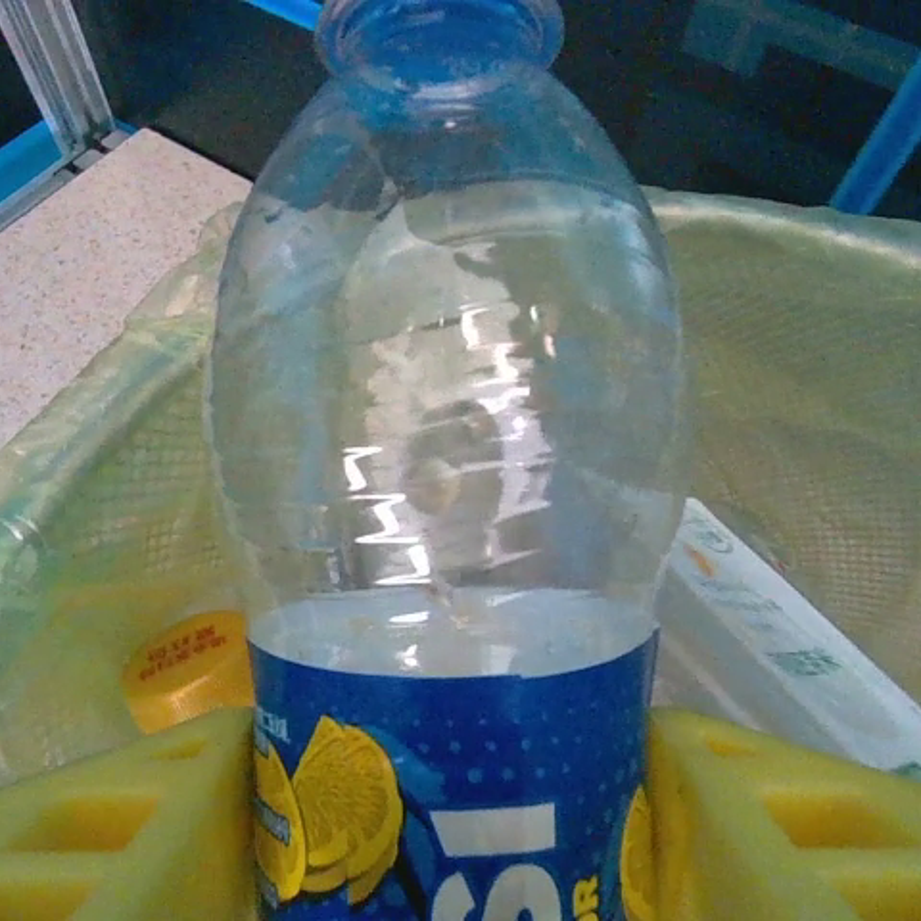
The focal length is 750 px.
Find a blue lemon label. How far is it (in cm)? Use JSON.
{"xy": [419, 797], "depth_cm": 7.1}
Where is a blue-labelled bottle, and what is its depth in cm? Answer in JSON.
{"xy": [448, 426], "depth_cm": 8.8}
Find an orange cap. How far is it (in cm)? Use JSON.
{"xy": [188, 672], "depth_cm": 14.6}
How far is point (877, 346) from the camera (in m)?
0.174
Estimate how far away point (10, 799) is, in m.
0.068
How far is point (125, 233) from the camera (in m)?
0.532
